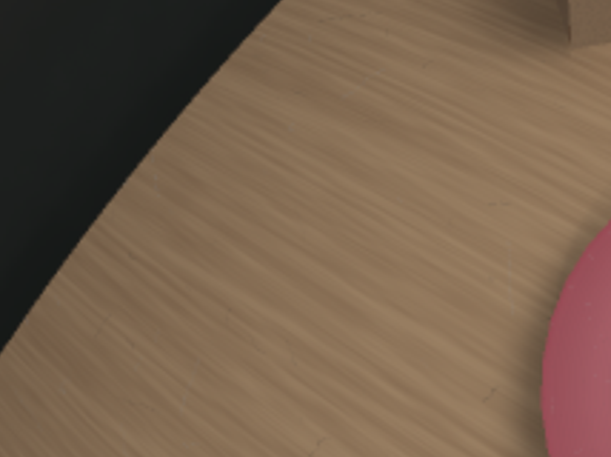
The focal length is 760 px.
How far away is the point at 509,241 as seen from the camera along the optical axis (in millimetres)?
368

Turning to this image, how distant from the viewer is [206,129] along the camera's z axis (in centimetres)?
46.8

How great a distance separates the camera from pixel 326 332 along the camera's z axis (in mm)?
380

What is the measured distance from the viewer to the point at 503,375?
339 mm

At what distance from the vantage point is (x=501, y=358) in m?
0.343

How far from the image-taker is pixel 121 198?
468 mm

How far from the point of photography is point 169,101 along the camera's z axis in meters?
0.706
